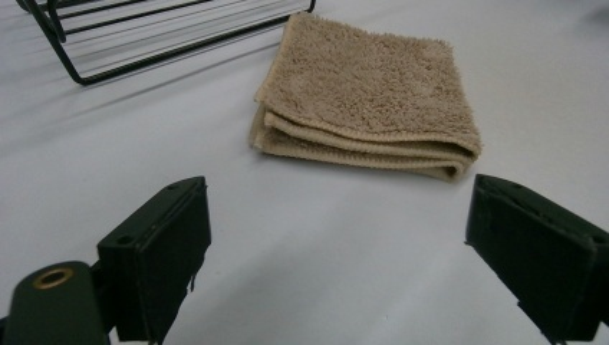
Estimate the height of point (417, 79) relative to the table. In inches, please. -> 0.6
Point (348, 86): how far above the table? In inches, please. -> 0.7
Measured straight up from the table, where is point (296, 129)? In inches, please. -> 0.7
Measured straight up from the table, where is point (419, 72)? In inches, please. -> 0.6
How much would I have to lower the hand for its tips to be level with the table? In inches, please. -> 1.6
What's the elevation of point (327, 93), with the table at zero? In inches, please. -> 0.6
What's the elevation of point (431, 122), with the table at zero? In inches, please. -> 0.8
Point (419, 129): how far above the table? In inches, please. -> 0.8
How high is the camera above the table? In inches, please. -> 5.2
